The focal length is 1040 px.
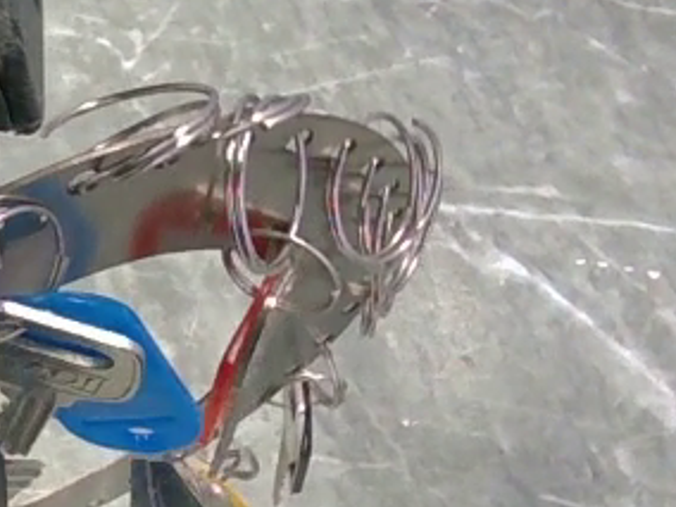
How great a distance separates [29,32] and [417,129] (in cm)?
39.8

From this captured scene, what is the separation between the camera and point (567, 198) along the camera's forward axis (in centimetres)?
48.4

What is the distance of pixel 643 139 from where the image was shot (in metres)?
0.505

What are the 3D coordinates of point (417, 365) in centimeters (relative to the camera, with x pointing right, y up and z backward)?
(3.0, -4.6, -43.2)

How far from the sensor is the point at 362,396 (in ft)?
1.382

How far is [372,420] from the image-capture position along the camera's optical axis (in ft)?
1.367

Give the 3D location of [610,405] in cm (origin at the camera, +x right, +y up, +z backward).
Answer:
(10.4, -6.1, -43.5)

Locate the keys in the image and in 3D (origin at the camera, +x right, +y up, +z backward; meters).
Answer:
[94,372], at (-0.035, -0.017, -0.146)

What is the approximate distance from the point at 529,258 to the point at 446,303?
0.043 meters

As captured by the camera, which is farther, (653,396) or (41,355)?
(653,396)

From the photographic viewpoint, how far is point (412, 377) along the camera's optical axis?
16.87 inches

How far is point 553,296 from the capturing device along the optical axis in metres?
0.457

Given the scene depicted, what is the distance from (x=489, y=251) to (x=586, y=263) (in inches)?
1.58

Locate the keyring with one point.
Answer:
(155, 182)

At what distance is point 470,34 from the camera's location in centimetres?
52.4

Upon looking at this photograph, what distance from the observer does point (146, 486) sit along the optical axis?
125mm

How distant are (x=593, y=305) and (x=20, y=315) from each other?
1.156 feet

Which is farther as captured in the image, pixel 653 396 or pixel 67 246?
pixel 653 396
